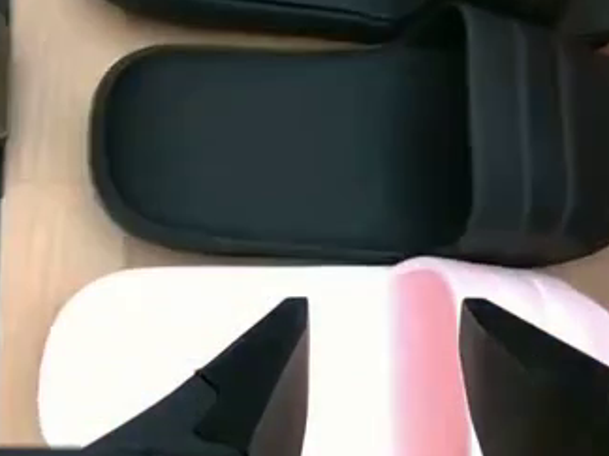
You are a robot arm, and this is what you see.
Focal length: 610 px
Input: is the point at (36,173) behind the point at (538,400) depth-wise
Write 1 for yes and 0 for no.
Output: 1
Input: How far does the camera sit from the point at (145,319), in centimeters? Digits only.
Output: 22.0
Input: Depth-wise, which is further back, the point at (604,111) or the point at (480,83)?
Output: point at (604,111)
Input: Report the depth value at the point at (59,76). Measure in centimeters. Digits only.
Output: 24.2
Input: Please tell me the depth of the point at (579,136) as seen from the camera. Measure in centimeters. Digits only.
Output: 23.3
